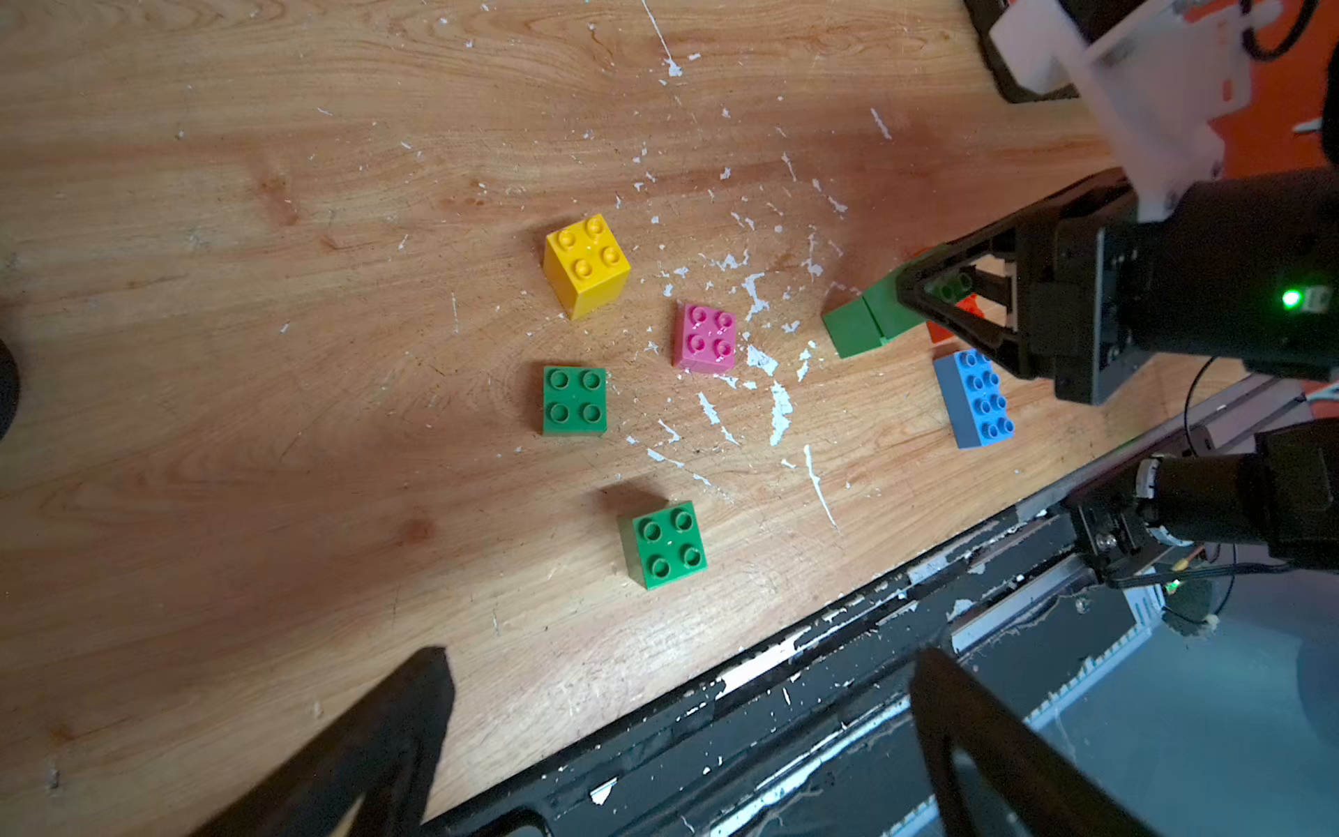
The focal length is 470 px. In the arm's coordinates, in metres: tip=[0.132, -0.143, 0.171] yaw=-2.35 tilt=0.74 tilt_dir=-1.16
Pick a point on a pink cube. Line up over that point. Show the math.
Pink cube: pixel (704, 347)
Going straight down, the gripper lands at: (578, 574)
Error right in the picture ≈ 0.062 m
Error up in the picture ≈ 0.114 m
Picture right, in the arm's axes = (cos(yaw), sin(yaw)) = (cos(-2.35), sin(-2.35)) = (-0.703, -0.711)
Picture up, in the arm's axes = (-sin(yaw), cos(yaw)) = (0.711, -0.703)
Move = error right × picture right + error up × picture up = 0.062 × (-0.703, -0.711) + 0.114 × (0.711, -0.703) = (0.037, -0.124) m
Goal = tip + move = (0.132, -0.143) + (0.037, -0.124) = (0.169, -0.267) m
Length of the move = √(0.037² + (-0.124)²) = 0.129 m
Already lined up (within 0.02 m)? 0.129 ≥ 0.02, so no
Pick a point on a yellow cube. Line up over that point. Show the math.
Yellow cube: pixel (588, 268)
Going straight down, the gripper lands at: (578, 574)
Error right in the picture ≈ -0.007 m (measured parallel to the ground, though from here the point appears right of the landing spot)
Error up in the picture ≈ 0.139 m
Picture right, in the arm's axes = (cos(yaw), sin(yaw)) = (cos(-2.35), sin(-2.35)) = (-0.703, -0.711)
Picture up, in the arm's axes = (-sin(yaw), cos(yaw)) = (0.711, -0.703)
Move = error right × picture right + error up × picture up = -0.007 × (-0.703, -0.711) + 0.139 × (0.711, -0.703) = (0.104, -0.093) m
Goal = tip + move = (0.132, -0.143) + (0.104, -0.093) = (0.236, -0.236) m
Length of the move = √(0.104² + (-0.093)²) = 0.140 m
Already lined up (within 0.02 m)? 0.140 ≥ 0.02, so no
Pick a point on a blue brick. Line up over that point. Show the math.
Blue brick: pixel (969, 381)
Going straight down, the gripper lands at: (578, 574)
Error right in the picture ≈ 0.257 m
Error up in the picture ≈ 0.110 m
Picture right, in the arm's axes = (cos(yaw), sin(yaw)) = (cos(-2.35), sin(-2.35)) = (-0.703, -0.711)
Picture up, in the arm's axes = (-sin(yaw), cos(yaw)) = (0.711, -0.703)
Move = error right × picture right + error up × picture up = 0.257 × (-0.703, -0.711) + 0.110 × (0.711, -0.703) = (-0.102, -0.260) m
Goal = tip + move = (0.132, -0.143) + (-0.102, -0.260) = (0.030, -0.403) m
Length of the move = √((-0.102)² + (-0.260)²) = 0.279 m
Already lined up (within 0.02 m)? 0.279 ≥ 0.02, so no
